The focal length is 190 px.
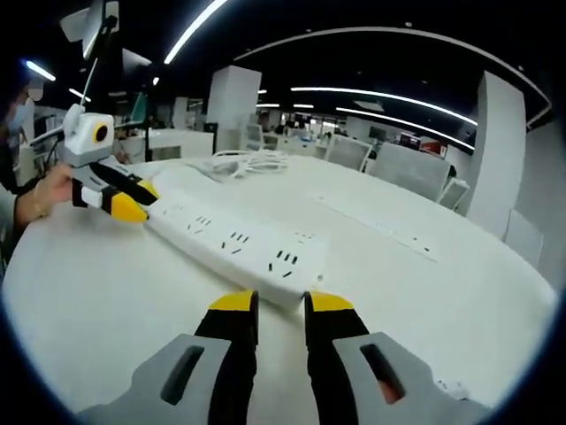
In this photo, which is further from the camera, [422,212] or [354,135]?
[354,135]

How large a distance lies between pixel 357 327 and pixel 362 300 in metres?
0.093

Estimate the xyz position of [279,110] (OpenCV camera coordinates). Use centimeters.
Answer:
(-8.2, -290.4, 481.0)

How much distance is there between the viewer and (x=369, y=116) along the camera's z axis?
13.201ft

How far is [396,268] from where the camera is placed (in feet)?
0.631

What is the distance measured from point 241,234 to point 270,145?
124.83 inches

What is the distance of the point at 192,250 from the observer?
0.157 m

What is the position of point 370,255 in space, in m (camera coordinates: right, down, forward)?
(0.113, 0.055, 0.214)

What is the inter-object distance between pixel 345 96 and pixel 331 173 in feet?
15.182

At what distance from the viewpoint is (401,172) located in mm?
860

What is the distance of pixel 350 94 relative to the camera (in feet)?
12.775

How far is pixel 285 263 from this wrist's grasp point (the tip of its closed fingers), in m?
0.027

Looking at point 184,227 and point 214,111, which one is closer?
point 184,227

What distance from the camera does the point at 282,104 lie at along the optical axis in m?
4.707

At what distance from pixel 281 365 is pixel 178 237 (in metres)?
0.147

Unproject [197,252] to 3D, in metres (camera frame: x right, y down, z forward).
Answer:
(-0.076, 0.037, 0.155)

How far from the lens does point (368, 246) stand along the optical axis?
23.3cm

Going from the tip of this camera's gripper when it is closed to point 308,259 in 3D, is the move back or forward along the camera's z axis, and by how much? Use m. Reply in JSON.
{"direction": "forward", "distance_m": 0.029}

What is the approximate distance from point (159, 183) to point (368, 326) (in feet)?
1.373

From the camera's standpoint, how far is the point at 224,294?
136 millimetres

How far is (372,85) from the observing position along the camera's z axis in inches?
124.72

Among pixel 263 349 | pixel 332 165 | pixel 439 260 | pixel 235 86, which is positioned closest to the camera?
pixel 263 349

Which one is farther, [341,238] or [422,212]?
[422,212]

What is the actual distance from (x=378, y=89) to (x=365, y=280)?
185.91 inches

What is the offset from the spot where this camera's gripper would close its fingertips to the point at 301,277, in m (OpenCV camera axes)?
(0.003, -0.005, 0.010)

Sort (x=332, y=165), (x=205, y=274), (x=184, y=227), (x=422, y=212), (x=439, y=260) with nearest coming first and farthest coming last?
(x=205, y=274) → (x=184, y=227) → (x=439, y=260) → (x=422, y=212) → (x=332, y=165)

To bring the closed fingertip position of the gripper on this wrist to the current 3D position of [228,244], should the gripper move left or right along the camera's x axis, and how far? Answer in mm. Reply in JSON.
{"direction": "left", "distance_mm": 58}
